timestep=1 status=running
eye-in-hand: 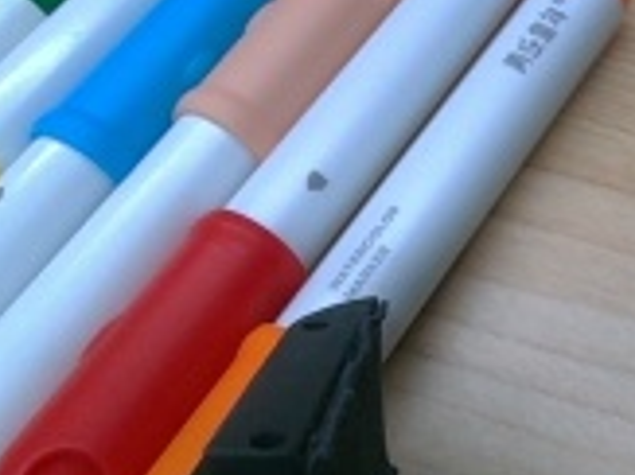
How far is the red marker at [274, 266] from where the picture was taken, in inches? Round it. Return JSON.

{"answer_in": 5}

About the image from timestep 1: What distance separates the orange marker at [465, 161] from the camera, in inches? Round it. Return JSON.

{"answer_in": 5}

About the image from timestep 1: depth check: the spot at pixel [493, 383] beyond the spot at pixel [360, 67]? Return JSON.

{"answer": false}

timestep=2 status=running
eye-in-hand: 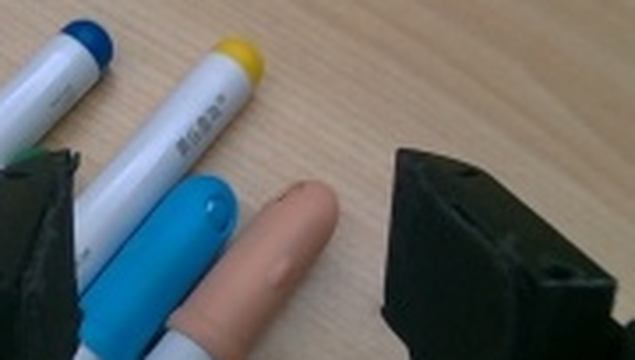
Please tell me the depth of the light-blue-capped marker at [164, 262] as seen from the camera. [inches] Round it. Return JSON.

{"answer_in": 6}

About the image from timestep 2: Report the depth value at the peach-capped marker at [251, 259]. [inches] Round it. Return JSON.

{"answer_in": 6}

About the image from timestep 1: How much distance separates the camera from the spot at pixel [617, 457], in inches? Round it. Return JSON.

{"answer_in": 4}

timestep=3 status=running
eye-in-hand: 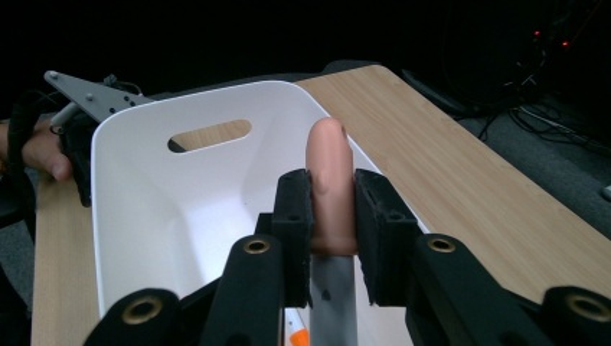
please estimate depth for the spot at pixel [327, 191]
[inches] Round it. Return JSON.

{"answer_in": 4}

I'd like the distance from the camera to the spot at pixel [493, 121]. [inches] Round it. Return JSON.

{"answer_in": 66}

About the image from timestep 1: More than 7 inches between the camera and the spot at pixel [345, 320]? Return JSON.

{"answer": false}

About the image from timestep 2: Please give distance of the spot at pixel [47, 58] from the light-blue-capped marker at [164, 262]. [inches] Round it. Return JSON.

{"answer_in": 2}

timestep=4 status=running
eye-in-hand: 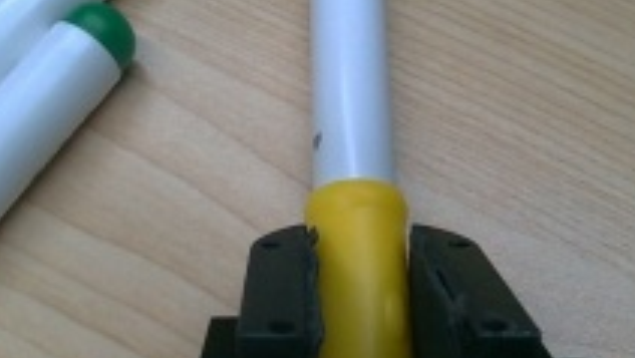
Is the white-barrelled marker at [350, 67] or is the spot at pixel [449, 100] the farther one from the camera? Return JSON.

{"answer": "spot at pixel [449, 100]"}

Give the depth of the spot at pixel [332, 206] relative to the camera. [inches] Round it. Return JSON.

{"answer_in": 4}

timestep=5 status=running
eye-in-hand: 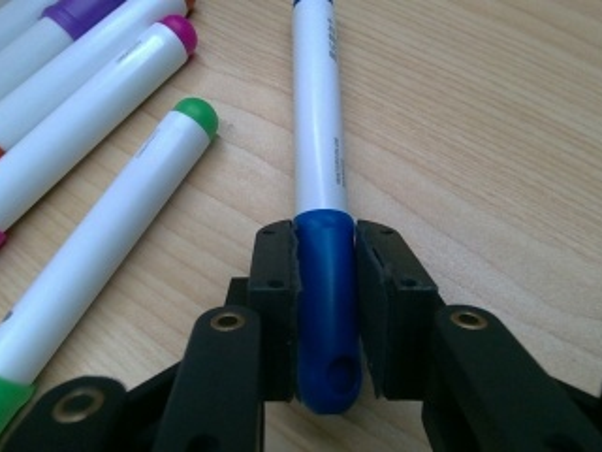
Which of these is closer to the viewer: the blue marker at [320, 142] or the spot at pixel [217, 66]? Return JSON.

{"answer": "blue marker at [320, 142]"}

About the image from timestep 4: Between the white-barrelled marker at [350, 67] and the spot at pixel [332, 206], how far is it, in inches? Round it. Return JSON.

{"answer_in": 1}

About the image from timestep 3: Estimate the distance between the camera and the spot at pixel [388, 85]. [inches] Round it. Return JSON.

{"answer_in": 23}

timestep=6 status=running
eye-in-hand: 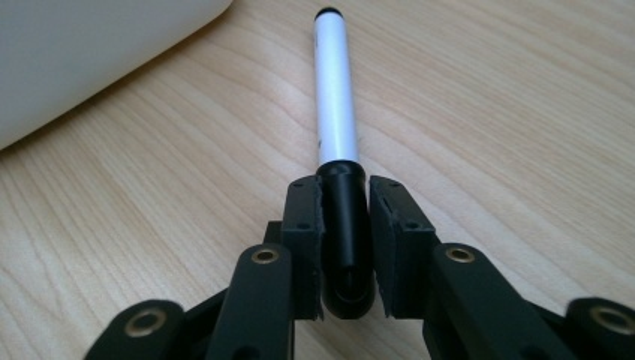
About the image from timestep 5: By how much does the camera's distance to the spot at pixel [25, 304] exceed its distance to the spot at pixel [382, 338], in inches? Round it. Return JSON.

{"answer_in": 1}

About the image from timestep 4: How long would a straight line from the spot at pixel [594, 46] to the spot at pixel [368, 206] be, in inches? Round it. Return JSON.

{"answer_in": 3}

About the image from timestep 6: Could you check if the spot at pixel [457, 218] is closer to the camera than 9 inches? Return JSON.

{"answer": true}

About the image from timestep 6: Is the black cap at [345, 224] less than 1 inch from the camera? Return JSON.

{"answer": false}

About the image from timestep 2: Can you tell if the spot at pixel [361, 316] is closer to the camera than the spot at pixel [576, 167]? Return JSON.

{"answer": true}

